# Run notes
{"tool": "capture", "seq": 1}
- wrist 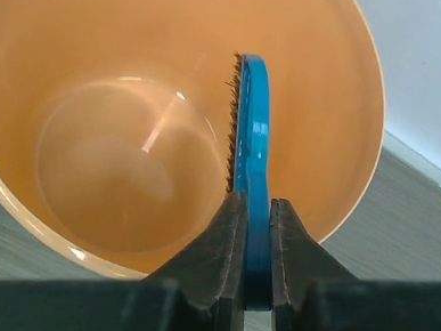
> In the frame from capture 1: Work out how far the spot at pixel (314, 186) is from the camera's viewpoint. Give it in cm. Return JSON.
{"result_cm": 29.5}
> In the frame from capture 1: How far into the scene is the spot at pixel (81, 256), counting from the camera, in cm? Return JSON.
{"result_cm": 20.0}
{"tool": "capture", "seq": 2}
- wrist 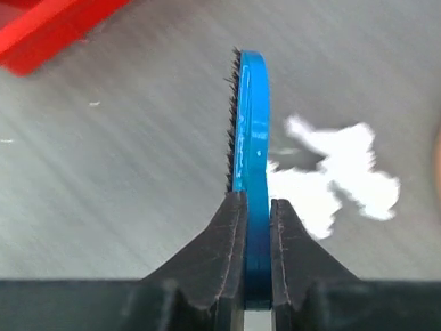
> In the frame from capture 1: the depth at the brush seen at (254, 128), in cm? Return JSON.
{"result_cm": 14.4}
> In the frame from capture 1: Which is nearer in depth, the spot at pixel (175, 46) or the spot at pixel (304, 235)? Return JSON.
{"result": "spot at pixel (304, 235)"}
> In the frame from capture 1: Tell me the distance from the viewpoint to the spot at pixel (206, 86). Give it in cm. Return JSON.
{"result_cm": 40.4}
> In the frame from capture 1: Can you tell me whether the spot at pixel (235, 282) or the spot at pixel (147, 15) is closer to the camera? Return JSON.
{"result": "spot at pixel (235, 282)"}
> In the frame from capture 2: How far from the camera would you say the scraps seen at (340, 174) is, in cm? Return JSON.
{"result_cm": 35.8}
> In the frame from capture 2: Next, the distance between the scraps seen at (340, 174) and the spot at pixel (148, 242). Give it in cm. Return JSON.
{"result_cm": 16.2}
